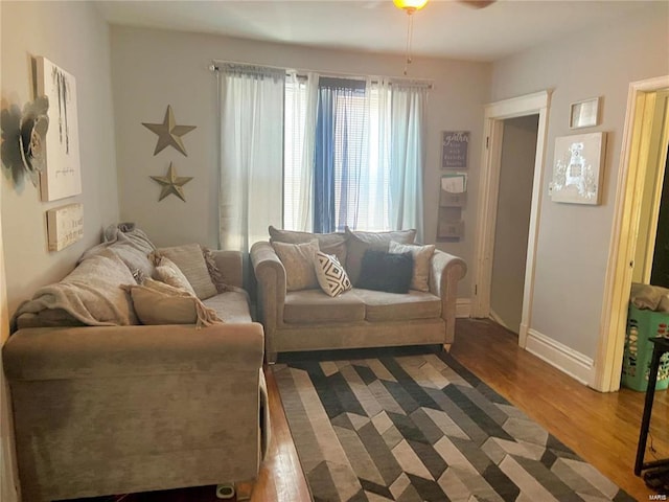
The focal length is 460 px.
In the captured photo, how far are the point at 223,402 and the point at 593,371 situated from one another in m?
2.63

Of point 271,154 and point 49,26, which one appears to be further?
point 271,154

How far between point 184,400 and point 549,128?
3348 mm

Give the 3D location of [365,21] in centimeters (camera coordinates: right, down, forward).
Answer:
(22, -165, 328)

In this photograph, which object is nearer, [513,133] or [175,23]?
[175,23]

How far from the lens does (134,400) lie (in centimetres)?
184

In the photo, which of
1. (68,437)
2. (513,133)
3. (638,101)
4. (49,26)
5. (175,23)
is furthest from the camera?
(513,133)

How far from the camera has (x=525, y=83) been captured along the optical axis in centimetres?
396

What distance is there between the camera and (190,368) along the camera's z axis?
6.13 ft

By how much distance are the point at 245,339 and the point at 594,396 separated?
2.52 meters

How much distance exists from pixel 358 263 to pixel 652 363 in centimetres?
231

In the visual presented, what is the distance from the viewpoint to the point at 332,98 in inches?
162

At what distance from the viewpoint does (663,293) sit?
3.06 metres

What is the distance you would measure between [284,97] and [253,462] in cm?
304

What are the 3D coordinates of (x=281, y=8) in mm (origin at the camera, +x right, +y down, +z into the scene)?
(-358, -1642, 3096)

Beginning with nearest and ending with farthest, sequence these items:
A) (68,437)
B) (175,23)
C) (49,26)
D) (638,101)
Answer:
(68,437) < (49,26) < (638,101) < (175,23)

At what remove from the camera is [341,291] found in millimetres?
3678

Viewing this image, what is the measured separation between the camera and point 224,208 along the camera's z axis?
4.00 meters

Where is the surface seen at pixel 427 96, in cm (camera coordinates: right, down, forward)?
(88, -146, 433)

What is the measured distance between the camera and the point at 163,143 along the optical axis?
12.6 feet

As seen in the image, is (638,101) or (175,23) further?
(175,23)

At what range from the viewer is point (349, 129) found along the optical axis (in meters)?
4.20

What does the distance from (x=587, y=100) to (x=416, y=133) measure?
58.2 inches
